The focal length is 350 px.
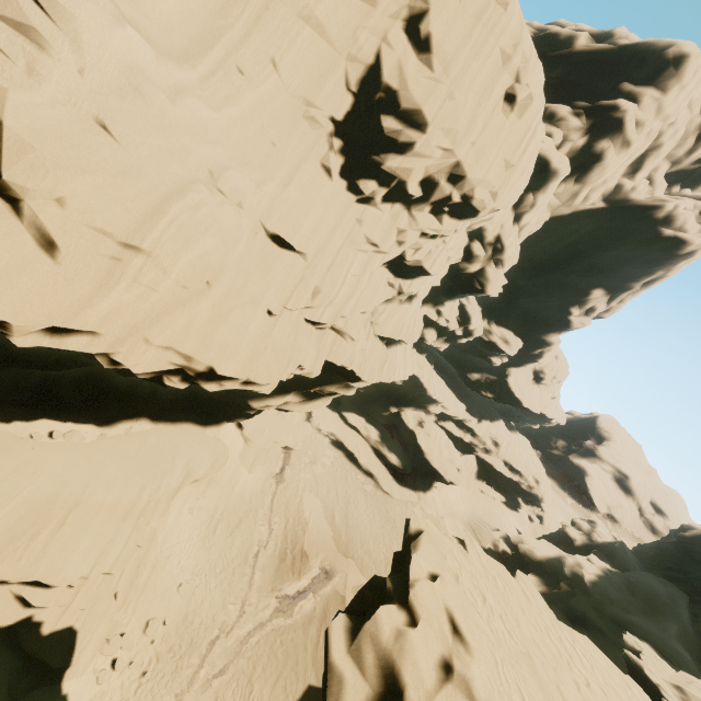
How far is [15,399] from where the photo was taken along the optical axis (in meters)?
17.2

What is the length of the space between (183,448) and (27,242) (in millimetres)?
21214

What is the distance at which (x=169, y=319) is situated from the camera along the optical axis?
780 cm

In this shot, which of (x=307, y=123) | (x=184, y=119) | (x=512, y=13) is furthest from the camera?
(x=512, y=13)

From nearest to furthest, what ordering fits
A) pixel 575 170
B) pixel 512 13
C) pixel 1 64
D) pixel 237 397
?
1. pixel 1 64
2. pixel 512 13
3. pixel 237 397
4. pixel 575 170

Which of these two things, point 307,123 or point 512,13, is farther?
point 512,13

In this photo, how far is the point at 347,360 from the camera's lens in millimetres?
16547

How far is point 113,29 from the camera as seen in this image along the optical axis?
6070mm

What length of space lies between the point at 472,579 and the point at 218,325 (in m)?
9.33

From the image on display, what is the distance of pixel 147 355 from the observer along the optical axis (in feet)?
24.9

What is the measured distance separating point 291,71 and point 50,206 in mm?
9559

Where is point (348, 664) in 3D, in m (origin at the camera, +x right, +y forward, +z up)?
(-0.03, 6.41, -5.74)

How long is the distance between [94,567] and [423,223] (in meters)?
22.6

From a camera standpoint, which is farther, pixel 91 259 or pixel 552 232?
pixel 552 232

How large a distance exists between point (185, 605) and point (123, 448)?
31.9ft

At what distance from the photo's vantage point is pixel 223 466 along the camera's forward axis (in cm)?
2609

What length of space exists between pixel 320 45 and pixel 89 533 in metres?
23.4

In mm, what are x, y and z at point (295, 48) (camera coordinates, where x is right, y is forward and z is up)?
(-1793, 11359, 9780)

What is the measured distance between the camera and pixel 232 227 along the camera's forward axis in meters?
9.38

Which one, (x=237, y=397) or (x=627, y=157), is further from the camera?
(x=627, y=157)

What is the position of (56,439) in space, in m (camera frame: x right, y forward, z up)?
(-15.88, 18.92, -4.82)

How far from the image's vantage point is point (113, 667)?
1656 cm

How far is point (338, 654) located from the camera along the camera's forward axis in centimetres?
652
